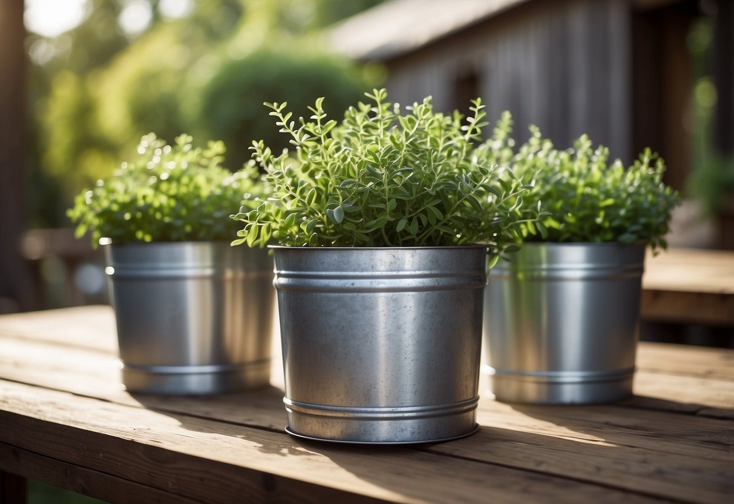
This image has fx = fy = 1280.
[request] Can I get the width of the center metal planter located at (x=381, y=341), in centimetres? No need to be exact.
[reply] ~16 cm
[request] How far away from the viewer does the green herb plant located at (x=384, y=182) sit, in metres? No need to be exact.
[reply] ~0.99 m
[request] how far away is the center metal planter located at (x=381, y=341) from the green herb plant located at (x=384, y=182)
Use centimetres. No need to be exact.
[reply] ~12 cm
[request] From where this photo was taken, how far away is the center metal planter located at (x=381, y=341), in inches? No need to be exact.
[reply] ~39 in
